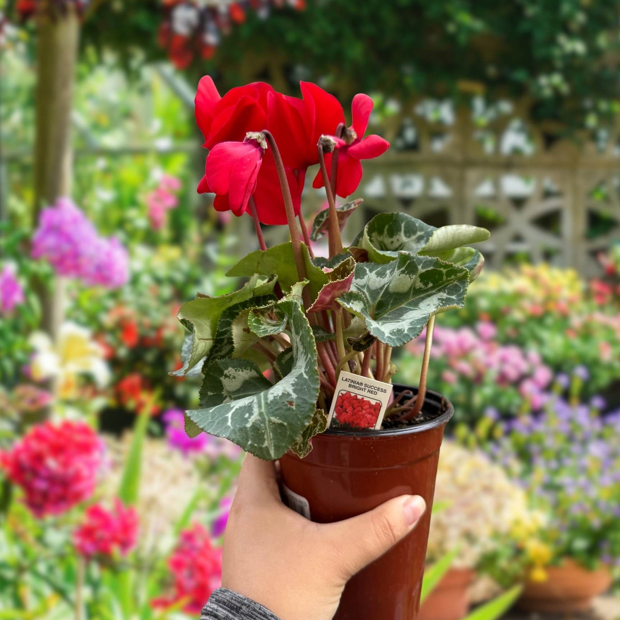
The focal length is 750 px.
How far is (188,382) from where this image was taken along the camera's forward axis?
11.1 ft

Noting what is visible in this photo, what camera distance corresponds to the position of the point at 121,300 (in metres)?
3.48

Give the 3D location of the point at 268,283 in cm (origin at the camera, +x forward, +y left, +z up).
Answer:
(68, 4, 2)

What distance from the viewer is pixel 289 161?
0.71 meters

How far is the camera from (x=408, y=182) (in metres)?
4.62

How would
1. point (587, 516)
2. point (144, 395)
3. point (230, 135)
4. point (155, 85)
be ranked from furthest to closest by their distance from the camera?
point (155, 85)
point (144, 395)
point (587, 516)
point (230, 135)

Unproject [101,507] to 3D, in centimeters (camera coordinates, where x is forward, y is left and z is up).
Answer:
(153, 43, -40)

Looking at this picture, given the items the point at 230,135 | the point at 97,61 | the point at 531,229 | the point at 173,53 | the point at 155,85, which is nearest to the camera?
the point at 230,135

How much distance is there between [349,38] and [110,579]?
3130mm

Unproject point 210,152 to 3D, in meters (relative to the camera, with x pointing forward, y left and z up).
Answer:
(0.65, 0.09, 0.14)

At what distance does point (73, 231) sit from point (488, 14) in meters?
3.01

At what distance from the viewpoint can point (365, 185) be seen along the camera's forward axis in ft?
15.1

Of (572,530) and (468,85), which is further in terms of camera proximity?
(468,85)

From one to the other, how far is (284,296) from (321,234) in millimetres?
193

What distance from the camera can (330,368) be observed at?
73 cm

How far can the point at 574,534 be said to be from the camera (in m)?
2.68

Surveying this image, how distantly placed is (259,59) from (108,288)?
6.70 ft

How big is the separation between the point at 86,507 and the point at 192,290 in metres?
1.86

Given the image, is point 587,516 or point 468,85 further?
point 468,85

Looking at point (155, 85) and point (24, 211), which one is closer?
point (24, 211)

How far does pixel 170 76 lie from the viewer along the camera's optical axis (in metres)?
4.48

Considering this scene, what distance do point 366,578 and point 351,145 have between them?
0.42 m

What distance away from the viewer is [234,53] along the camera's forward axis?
13.2 ft
